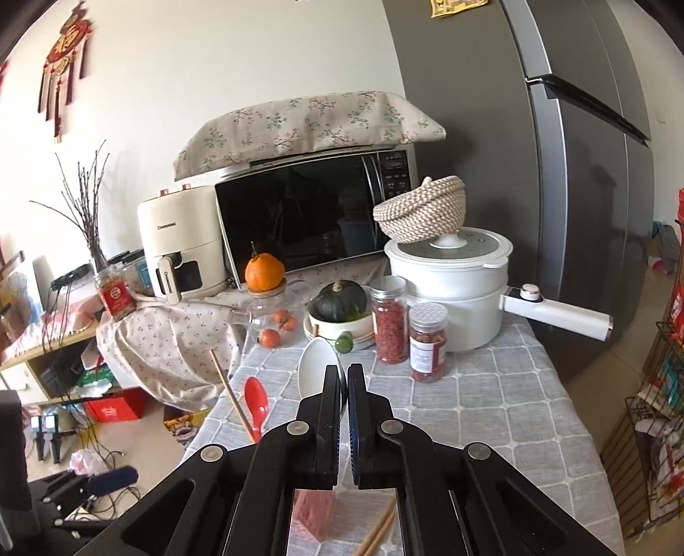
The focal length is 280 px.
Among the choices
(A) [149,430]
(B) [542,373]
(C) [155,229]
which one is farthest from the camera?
(A) [149,430]

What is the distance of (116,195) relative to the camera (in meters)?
0.72

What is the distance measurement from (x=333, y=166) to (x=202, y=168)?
0.902 ft

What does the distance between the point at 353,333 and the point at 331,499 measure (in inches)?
11.17

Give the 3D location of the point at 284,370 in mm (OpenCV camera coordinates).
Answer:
(-107, 171, 489)

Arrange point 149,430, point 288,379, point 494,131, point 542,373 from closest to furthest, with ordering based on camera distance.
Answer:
point 542,373
point 288,379
point 494,131
point 149,430

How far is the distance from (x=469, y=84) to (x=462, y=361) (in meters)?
0.64

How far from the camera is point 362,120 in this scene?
0.54 metres

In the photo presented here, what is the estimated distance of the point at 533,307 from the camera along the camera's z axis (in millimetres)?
372

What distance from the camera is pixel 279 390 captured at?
0.44 metres

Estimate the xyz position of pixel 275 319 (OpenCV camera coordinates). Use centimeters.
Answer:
(-15.3, 9.4, 62.3)

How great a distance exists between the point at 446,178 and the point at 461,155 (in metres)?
0.32

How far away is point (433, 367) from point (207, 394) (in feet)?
1.97

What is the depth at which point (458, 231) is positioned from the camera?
485mm

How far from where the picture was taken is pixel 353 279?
69.3 centimetres

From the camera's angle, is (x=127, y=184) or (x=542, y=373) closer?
(x=542, y=373)

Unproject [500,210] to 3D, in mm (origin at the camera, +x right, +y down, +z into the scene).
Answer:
(372, -168, 570)

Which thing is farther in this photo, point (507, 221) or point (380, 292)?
point (507, 221)

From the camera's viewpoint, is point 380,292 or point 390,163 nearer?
point 380,292

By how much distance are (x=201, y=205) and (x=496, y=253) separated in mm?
648

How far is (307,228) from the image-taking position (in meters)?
0.62

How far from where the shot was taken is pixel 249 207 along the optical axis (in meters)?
0.56

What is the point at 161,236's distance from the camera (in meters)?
0.58
